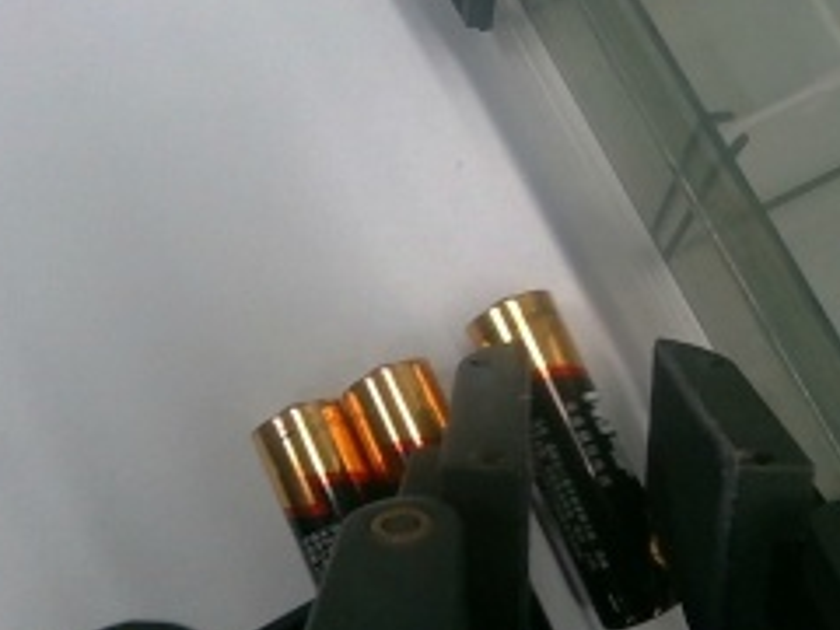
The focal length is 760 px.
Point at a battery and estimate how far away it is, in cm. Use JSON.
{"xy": [589, 488], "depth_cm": 9.4}
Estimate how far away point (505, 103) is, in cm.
12.9
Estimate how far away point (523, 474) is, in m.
0.075
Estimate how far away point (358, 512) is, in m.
0.072
